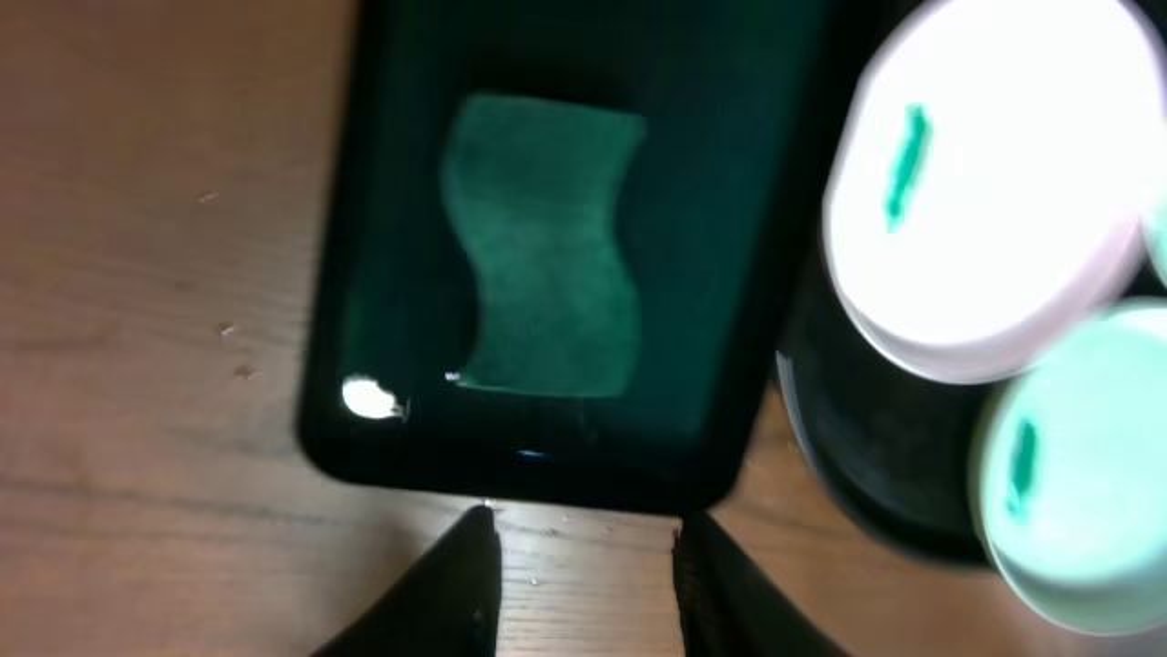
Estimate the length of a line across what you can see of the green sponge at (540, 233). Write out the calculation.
Physical span ≈ 11.3 cm
Opposite edges: (536, 394), (545, 100)
Span in the image = sqrt((545 - 536)^2 + (394 - 100)^2) = 294 px
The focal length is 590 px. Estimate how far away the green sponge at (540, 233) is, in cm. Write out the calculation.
Distance = focal length * physical span / span in the image = 590 * 11.3 / 294 = 22.7 cm
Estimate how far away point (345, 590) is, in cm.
27.9
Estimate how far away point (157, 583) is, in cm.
25.9
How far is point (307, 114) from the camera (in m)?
0.225
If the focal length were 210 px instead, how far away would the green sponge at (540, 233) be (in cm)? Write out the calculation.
Distance = focal length * physical span / span in the image = 210 * 11.3 / 294 = 8.1 cm
